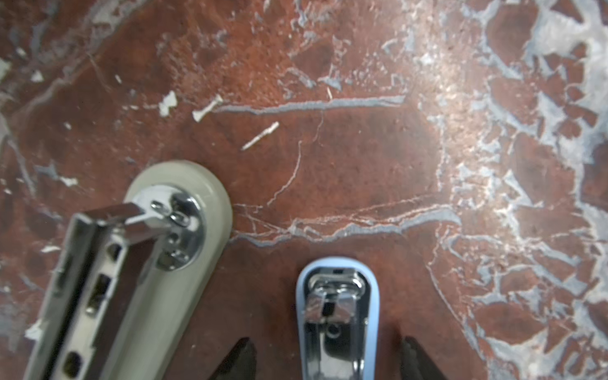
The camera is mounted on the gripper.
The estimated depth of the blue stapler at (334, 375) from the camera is 8.5 cm.
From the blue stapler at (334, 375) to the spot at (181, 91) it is 10.3 cm.
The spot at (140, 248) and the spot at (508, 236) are 11.4 cm apart.
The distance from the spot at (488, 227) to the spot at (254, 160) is 8.3 cm.
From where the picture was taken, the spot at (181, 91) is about 10.4 cm away.
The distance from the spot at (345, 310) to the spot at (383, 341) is 2.7 cm.
